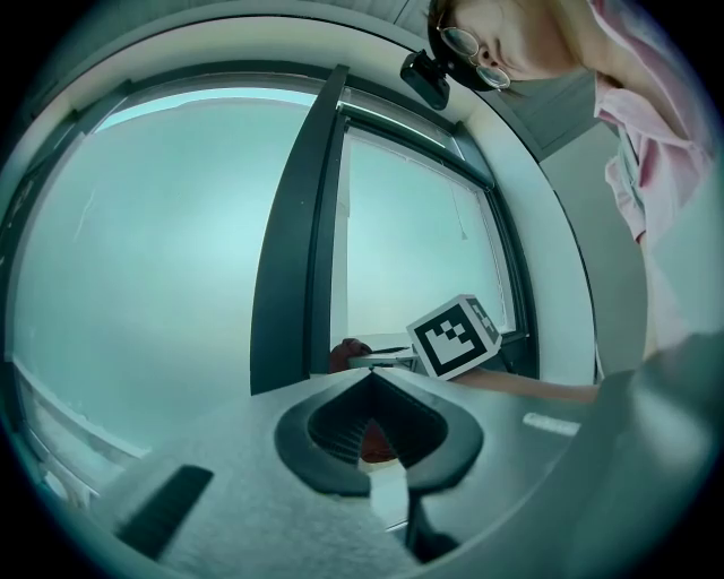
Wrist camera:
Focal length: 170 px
Tell me the distance from the camera to the spot at (463, 342).
About 0.139 m

Roughly how far is the spot at (467, 340) from the spot at (487, 163) in the actual scene?
About 1.199 m

The spot at (390, 300) — depth?
About 0.437 m

